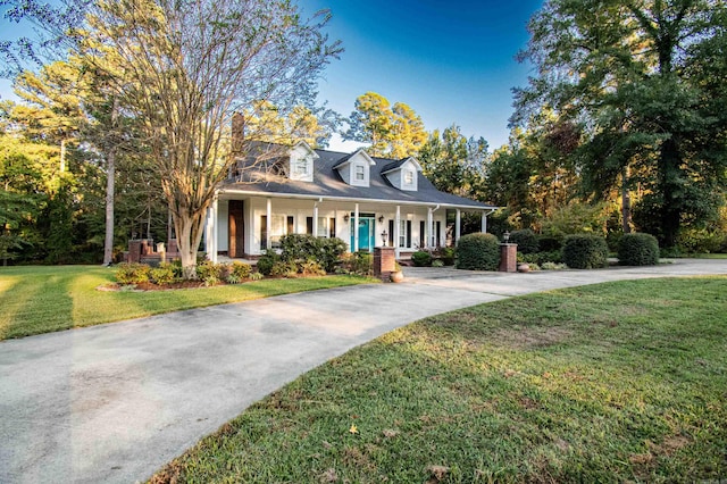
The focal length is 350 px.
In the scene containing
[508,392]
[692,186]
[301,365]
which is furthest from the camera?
[692,186]

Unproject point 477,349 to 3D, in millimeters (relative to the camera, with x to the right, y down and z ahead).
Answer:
(1305, 1227, 4031)

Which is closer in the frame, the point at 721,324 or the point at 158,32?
the point at 721,324

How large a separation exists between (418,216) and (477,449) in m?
18.4

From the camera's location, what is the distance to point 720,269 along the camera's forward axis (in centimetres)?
1105

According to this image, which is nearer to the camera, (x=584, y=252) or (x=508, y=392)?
(x=508, y=392)

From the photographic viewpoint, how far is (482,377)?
10.6 ft

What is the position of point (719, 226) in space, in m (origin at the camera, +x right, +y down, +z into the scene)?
(18.95, -0.82, 18.77)

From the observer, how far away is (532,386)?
119 inches

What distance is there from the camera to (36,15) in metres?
7.42

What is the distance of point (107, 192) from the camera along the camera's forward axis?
62.5 ft

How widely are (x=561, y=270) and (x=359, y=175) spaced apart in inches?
410

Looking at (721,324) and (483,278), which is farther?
(483,278)

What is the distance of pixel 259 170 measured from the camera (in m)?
14.9

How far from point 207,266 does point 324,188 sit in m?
7.82

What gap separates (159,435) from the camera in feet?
7.93

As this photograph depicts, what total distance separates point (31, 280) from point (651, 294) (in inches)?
610

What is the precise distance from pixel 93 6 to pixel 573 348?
11.0 meters

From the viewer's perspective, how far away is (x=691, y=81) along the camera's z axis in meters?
16.8

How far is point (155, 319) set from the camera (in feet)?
18.6

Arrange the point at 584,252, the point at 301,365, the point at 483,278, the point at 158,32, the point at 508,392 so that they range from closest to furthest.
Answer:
the point at 508,392, the point at 301,365, the point at 158,32, the point at 483,278, the point at 584,252

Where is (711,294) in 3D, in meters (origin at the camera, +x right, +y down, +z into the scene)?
(6.58, 1.00, 6.67)

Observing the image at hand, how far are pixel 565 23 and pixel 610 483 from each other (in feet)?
78.0
